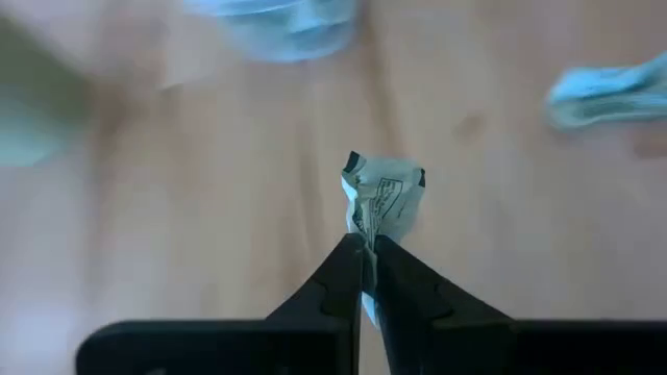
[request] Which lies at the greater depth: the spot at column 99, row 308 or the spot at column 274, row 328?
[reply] spot at column 99, row 308
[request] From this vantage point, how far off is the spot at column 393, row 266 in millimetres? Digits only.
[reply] 81
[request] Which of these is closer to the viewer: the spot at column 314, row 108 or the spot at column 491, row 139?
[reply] spot at column 491, row 139
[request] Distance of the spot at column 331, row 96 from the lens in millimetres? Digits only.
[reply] 170
